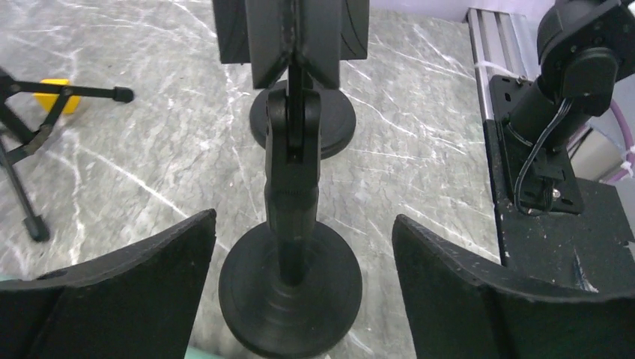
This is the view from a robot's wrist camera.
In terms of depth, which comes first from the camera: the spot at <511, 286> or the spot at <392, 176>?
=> The spot at <511, 286>.
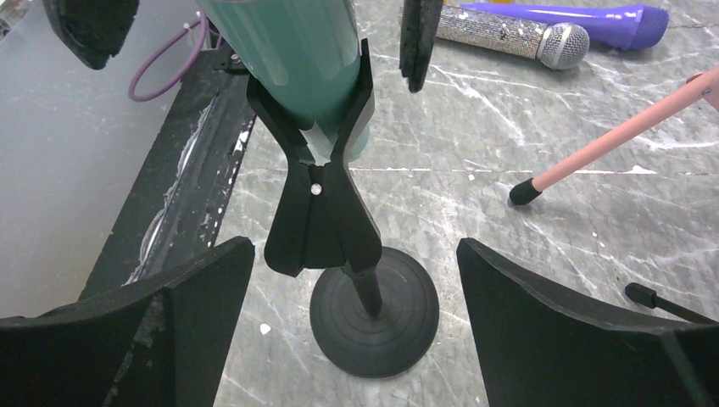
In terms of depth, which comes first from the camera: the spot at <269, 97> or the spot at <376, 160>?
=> The spot at <269, 97>.
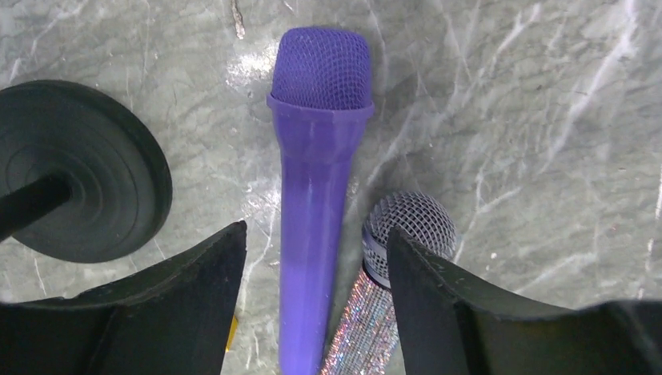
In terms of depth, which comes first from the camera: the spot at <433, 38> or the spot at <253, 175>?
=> The spot at <433, 38>.
